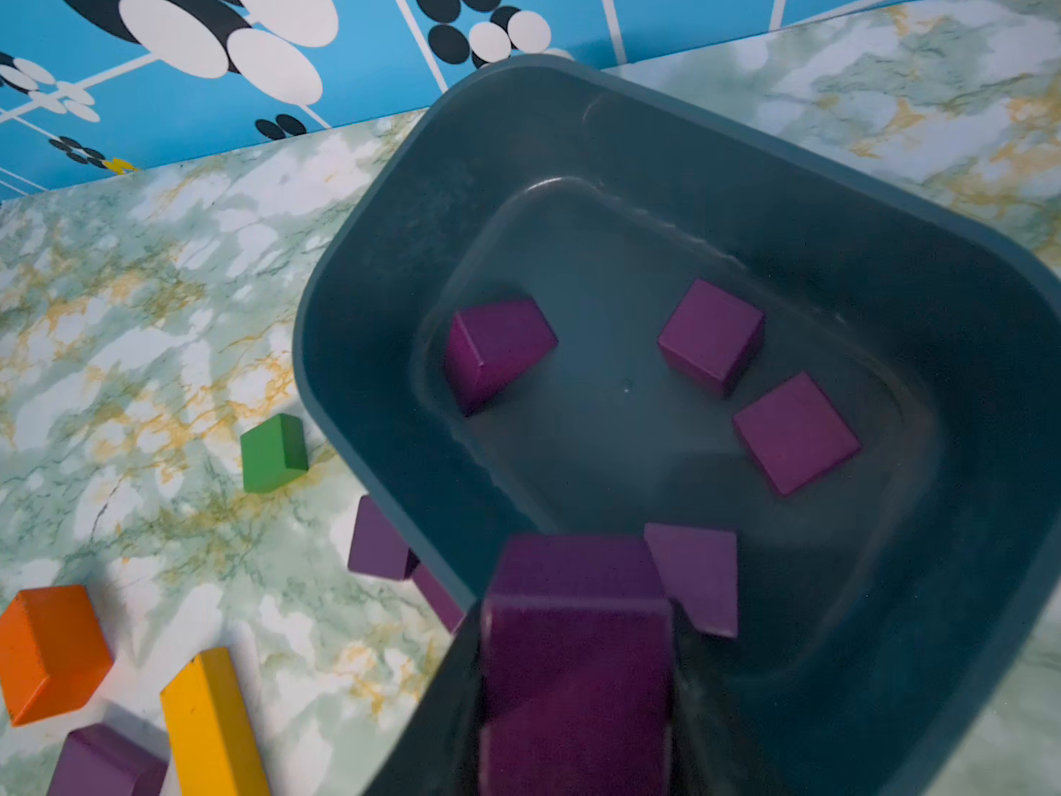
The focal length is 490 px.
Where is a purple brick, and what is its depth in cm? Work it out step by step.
Pixel: (713, 334)
Opposite edges: (673, 312), (750, 359)
Size in the image = sqrt((750 - 673)^2 + (359 - 312)^2) = 90 px
True size ≈ 3.2 cm
Depth = focal length * true size / size in the image = 490 * 3.2 / 90 = 17.4 cm
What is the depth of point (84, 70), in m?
0.333
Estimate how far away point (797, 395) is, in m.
0.163
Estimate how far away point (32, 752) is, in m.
0.261
